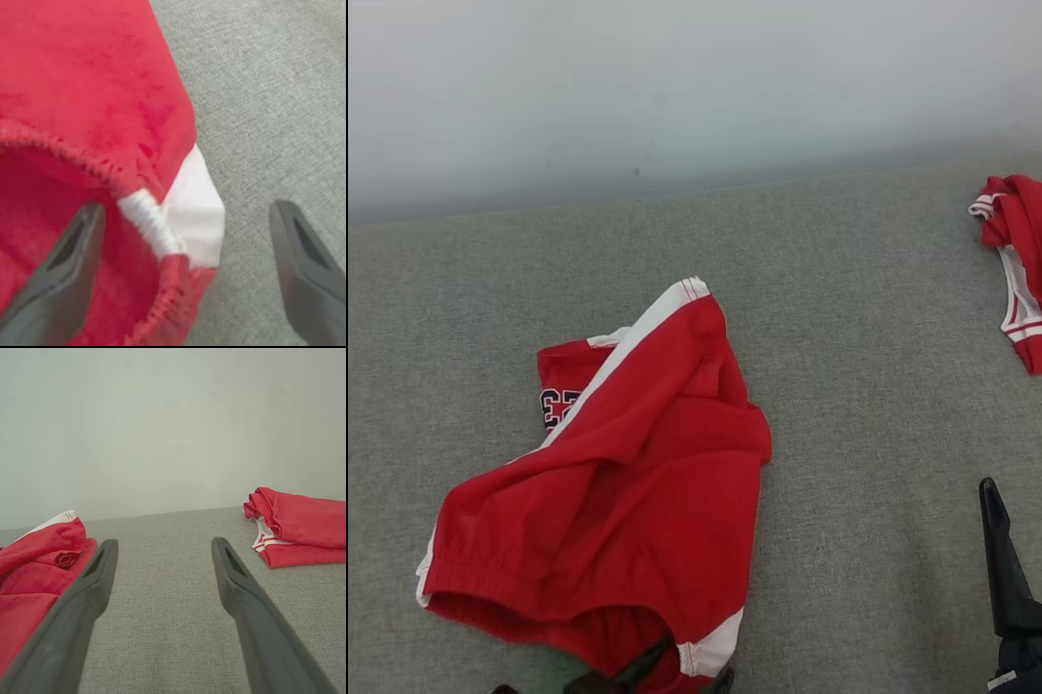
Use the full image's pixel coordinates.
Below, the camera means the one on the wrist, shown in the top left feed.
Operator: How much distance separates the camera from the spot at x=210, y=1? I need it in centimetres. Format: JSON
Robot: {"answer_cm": 22}
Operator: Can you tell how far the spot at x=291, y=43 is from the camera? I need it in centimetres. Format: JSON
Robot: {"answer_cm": 21}
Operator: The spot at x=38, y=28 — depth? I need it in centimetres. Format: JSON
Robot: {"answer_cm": 15}
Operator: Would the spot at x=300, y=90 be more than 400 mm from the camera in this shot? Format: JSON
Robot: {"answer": false}
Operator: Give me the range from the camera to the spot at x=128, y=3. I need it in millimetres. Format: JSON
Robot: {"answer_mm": 163}
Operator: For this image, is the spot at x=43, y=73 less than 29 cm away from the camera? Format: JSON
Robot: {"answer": true}
